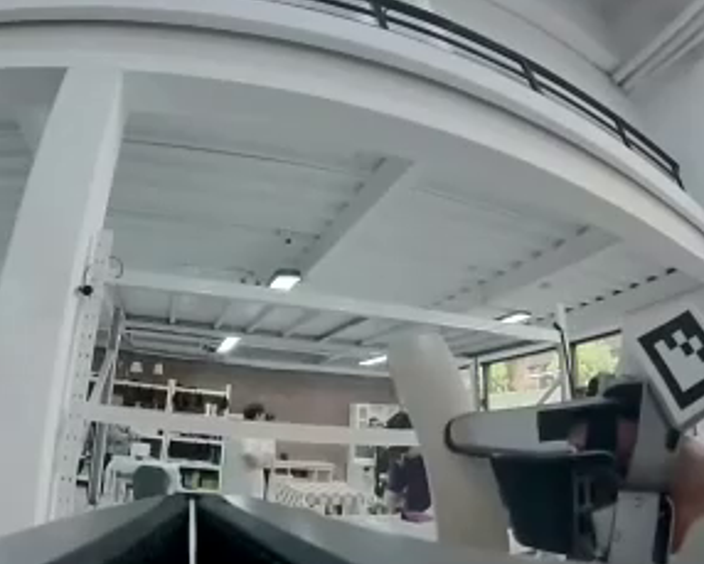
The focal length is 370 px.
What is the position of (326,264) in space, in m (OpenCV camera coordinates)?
(-0.203, -0.141, 3.116)

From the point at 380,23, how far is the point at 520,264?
8.238 ft

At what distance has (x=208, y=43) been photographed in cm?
129.5

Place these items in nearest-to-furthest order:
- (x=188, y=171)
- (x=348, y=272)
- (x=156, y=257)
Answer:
1. (x=188, y=171)
2. (x=156, y=257)
3. (x=348, y=272)

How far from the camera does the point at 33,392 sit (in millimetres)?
652

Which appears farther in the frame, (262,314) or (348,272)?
(348,272)

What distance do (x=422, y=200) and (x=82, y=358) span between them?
2.342 meters

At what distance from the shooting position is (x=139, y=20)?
46.20 inches

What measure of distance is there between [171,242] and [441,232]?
7.221 ft

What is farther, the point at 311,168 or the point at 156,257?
the point at 156,257

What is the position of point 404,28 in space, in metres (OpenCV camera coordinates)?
(0.447, -1.603, 2.330)

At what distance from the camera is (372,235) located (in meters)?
3.092

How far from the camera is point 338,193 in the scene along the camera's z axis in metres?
2.521

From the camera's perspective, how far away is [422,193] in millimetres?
2595

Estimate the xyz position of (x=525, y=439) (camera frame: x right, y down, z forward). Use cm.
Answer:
(10.8, 8.8, 22.2)

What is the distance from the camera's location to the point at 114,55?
110.0 cm

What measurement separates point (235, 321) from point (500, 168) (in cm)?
148.5

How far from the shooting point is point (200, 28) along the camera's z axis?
1.305 metres

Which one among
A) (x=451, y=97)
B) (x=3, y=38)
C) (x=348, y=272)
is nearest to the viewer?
(x=3, y=38)

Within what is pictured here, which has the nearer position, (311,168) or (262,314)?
(262,314)

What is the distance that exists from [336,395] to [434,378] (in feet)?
16.462

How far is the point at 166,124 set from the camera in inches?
67.17

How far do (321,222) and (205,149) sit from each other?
1.107 metres
